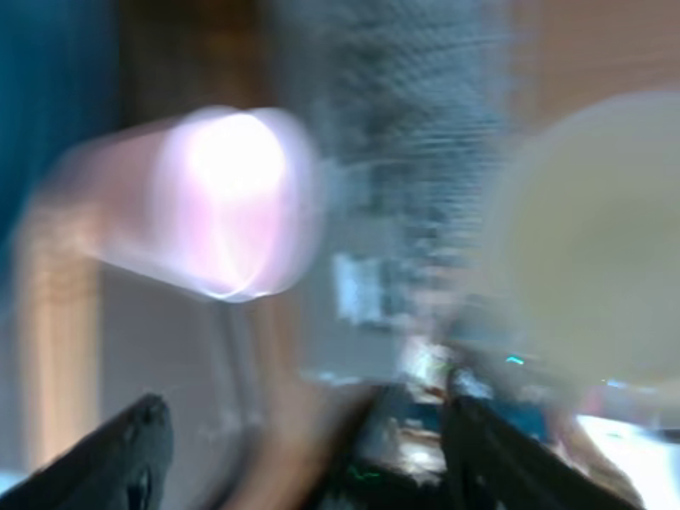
Input: distance from camera to the spot at (296, 445) in cm? Tell me briefly.
Output: I'd estimate 39.7cm.
Input: distance from camera to the spot at (14, 346) in cm? Tell me briefly.
Output: I'd estimate 18.0cm.
Input: distance from camera to the spot at (473, 438) in cm? Tell me briefly.
Output: I'd estimate 8.3cm.
Input: distance from camera to the spot at (349, 63) in cm? Tell me briefly.
Output: I'd estimate 30.7cm.
Input: distance from camera to the spot at (343, 165) in cm? Tell me briefly.
Output: I'd estimate 32.1cm.
Input: distance from camera to the spot at (173, 152) in cm? Tell me briefly.
Output: I'd estimate 16.3cm.
